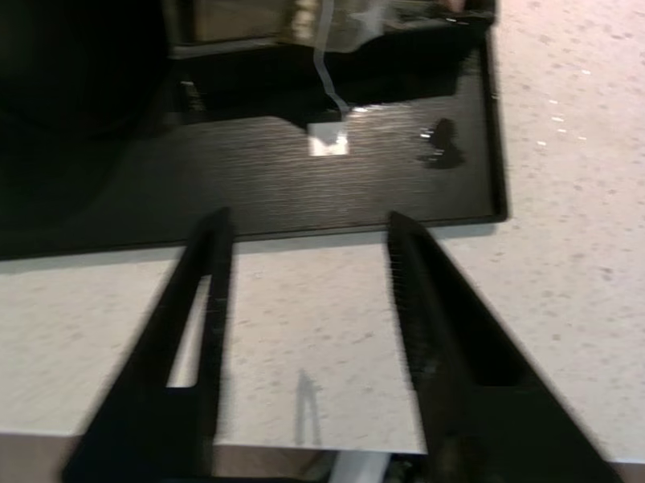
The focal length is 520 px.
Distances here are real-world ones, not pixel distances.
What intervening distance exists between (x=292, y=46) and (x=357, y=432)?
0.749 feet

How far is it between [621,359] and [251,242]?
0.234m

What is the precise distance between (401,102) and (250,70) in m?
0.093

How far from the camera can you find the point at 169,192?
1.026ft

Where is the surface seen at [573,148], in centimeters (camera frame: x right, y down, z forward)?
(14.7, -5.5, 32.8)

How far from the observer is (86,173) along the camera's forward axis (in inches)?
12.21

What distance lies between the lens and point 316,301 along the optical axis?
32.2 cm

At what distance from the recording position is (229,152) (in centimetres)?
31.4

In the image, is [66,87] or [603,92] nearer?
[66,87]

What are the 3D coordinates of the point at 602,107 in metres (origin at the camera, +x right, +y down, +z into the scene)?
(0.164, -0.079, 0.328)

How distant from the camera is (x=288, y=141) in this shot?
0.316 m

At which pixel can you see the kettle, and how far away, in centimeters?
(56, 38), 21.5 centimeters

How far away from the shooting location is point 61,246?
0.308 metres

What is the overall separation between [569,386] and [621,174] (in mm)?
131

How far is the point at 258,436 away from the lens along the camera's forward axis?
1.058ft

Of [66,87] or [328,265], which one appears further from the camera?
[328,265]

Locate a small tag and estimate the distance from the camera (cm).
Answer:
(328, 142), 31.6 cm

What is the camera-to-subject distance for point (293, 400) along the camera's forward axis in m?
0.323
